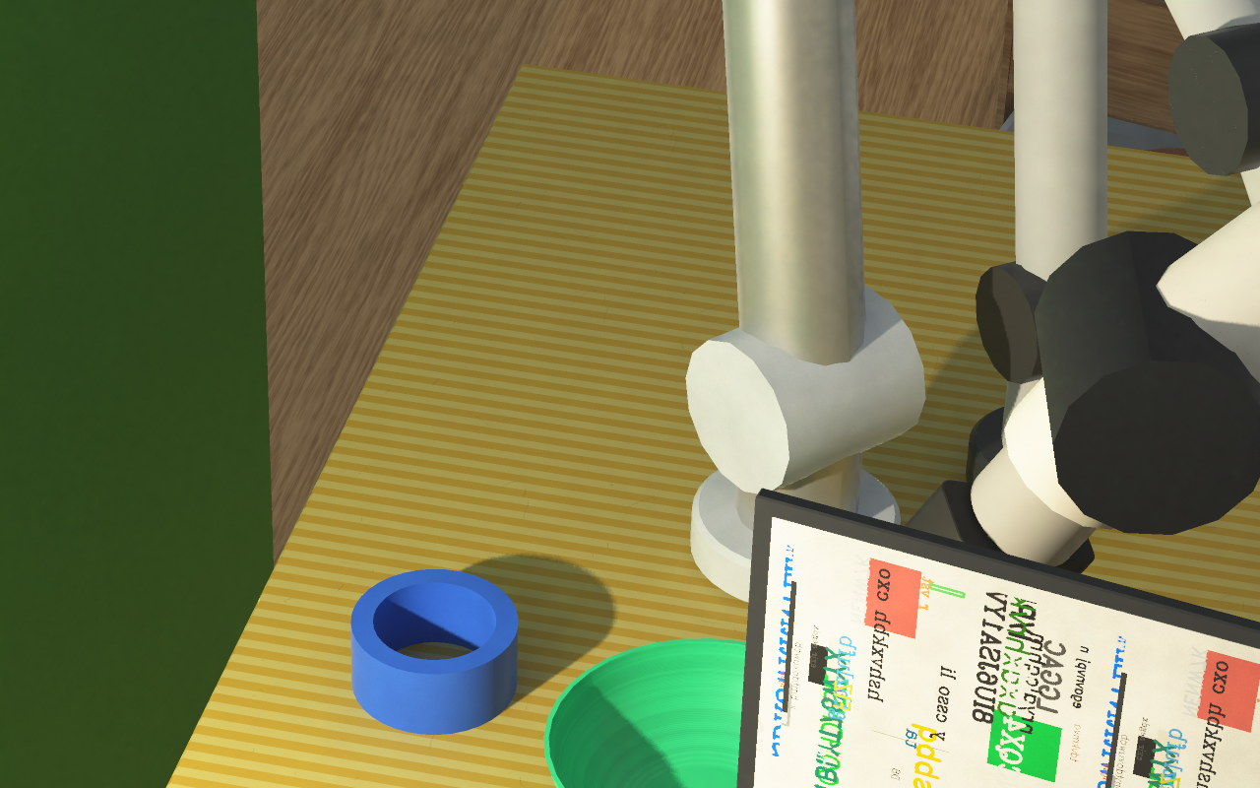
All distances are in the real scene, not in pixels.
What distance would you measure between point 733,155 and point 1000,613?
0.63 m

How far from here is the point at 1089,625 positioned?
1.65 m

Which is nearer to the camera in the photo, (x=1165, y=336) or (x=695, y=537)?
(x=1165, y=336)

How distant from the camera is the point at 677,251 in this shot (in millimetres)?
2690

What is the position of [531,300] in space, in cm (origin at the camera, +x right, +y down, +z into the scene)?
(-7.1, -6.7, 263.0)

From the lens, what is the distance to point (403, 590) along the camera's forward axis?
7.475ft

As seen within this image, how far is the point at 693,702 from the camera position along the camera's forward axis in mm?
2233

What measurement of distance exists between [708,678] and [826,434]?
17.1 centimetres

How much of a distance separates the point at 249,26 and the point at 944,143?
0.57m

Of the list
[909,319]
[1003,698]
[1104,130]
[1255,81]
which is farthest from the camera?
[909,319]

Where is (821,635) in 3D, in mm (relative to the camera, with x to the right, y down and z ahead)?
(90, 114, 1719)

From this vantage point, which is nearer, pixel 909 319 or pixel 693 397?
pixel 693 397

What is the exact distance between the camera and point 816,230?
2.23 meters

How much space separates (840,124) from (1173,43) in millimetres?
1726

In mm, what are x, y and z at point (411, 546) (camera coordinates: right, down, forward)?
(-143, 100, 2391)

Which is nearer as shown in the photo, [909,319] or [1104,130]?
[1104,130]

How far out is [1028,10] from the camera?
2.28m

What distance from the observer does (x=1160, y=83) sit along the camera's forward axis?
389.1cm

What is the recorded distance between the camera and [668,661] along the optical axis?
2.23 metres

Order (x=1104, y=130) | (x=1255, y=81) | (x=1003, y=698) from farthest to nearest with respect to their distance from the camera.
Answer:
1. (x=1104, y=130)
2. (x=1255, y=81)
3. (x=1003, y=698)

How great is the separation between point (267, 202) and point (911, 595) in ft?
8.01

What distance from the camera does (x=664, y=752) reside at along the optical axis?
2220 millimetres

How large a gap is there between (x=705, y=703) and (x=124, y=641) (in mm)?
757
